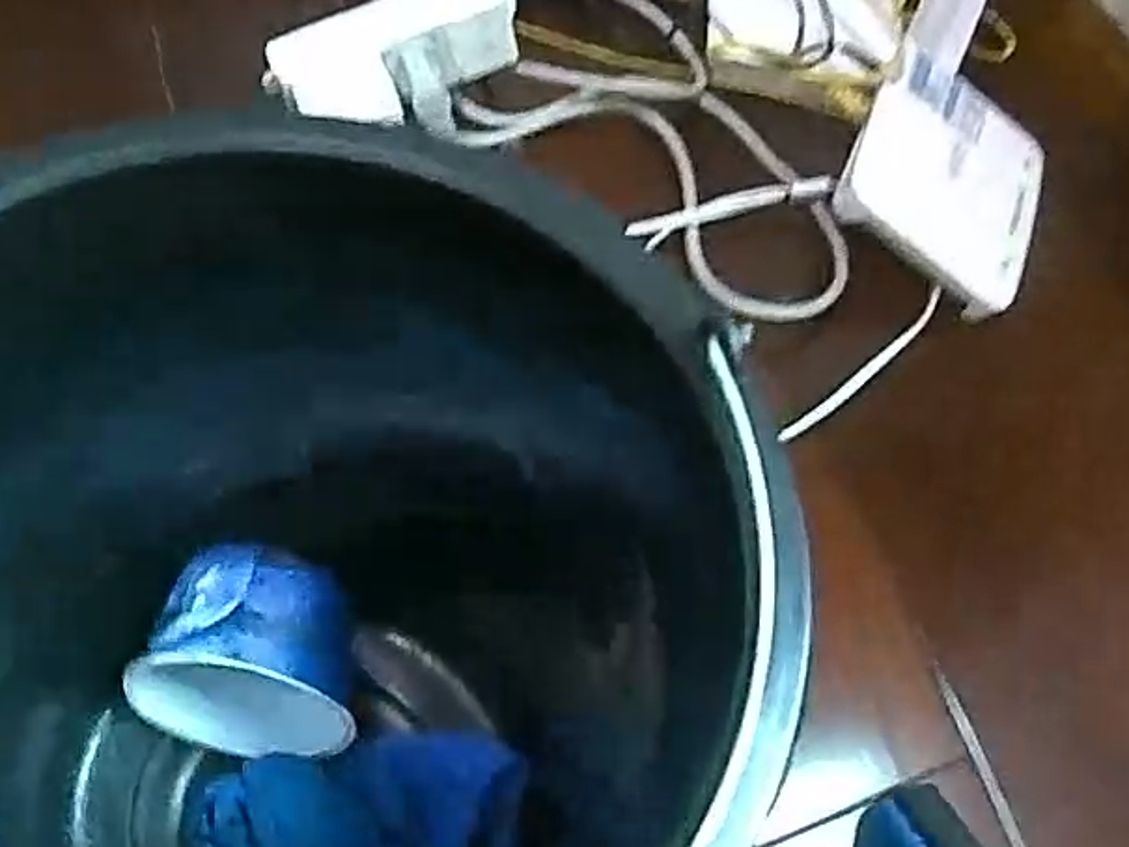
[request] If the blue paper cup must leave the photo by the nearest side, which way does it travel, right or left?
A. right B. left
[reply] B
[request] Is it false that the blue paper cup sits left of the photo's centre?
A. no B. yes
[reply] A
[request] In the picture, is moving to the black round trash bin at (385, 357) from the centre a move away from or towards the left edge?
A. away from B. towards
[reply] B
